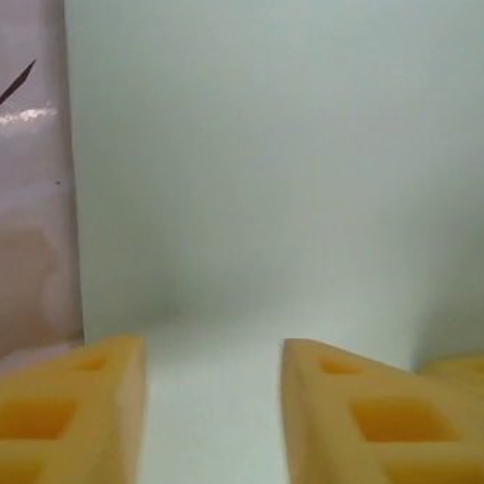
Lateral offset, tool tip to the pale green paper sheet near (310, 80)?
a: right 2.1 centimetres b: left 2.1 centimetres
a
Please report the distance between the lens and the pale green paper sheet.
a: 6.0 centimetres b: 26.9 centimetres c: 12.7 centimetres d: 2.8 centimetres
c
How much do I need to move up or down, in my own frame, to center the gripper on the pale green paper sheet?
a: up 3.2 centimetres b: down 3.2 centimetres
a
